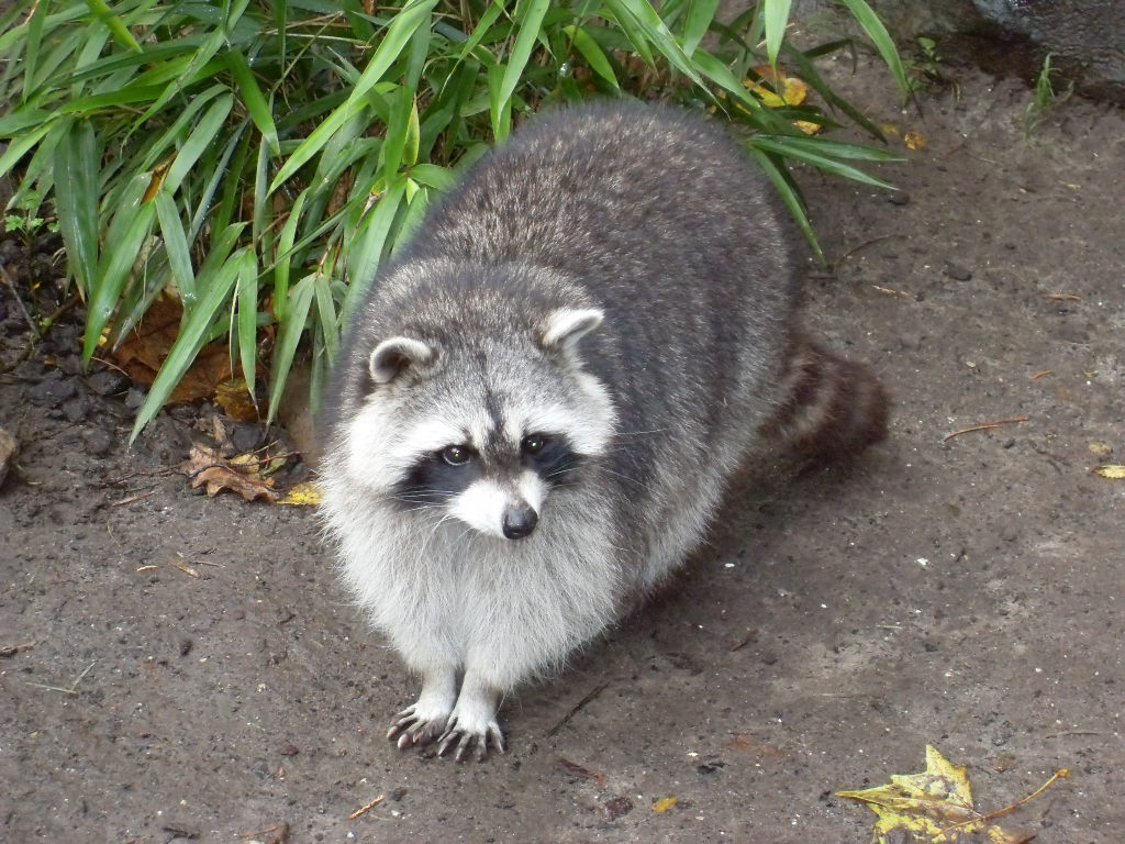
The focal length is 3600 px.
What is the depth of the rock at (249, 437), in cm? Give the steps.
Endpoints: (229, 436), (264, 436)
Physical size ≈ 2.6 cm
Size in the image = 264 − 229 = 35 px
Depth = focal length × physical size / size in the image = 3600 × 2.6 / 35 = 267.4 cm
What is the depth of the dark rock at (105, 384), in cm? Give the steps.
Endpoints: (87, 383), (128, 383)
Physical size ≈ 3.0 cm
Size in the image = 128 − 87 = 41 px
Depth = focal length × physical size / size in the image = 3600 × 3.0 / 41 = 263.4 cm
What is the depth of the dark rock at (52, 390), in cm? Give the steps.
Endpoints: (28, 391), (76, 390)
Physical size ≈ 3.5 cm
Size in the image = √((76 − 28)² + (391 − 390)²) = 48 px
Depth = focal length × physical size / size in the image = 3600 × 3.5 / 48 = 262.5 cm
